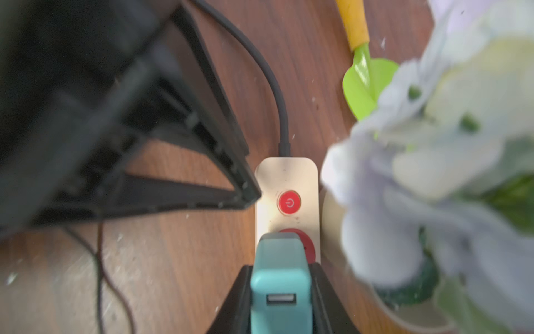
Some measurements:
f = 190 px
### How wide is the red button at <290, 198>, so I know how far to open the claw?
16mm

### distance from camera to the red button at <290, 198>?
128mm

